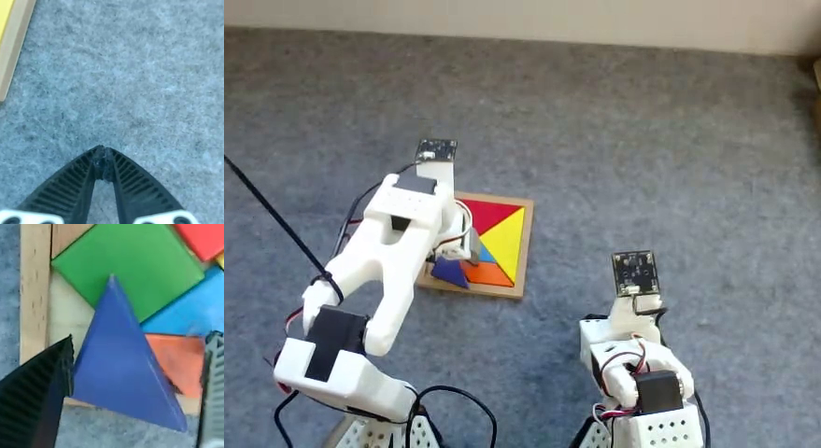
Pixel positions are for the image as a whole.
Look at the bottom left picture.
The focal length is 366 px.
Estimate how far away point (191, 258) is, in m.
0.113
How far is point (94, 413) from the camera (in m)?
0.152
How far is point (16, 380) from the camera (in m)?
0.102
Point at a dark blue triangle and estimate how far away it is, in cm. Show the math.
Position in the image: (119, 371)
Edges: (74, 390), (152, 351)
Apparent size = √((152 - 74)² + (390 - 351)²) = 87 px
Real size ≈ 2.9 cm
Distance = focal length · real size / apparent size = 366 · 2.9 / 87 = 12.2 cm
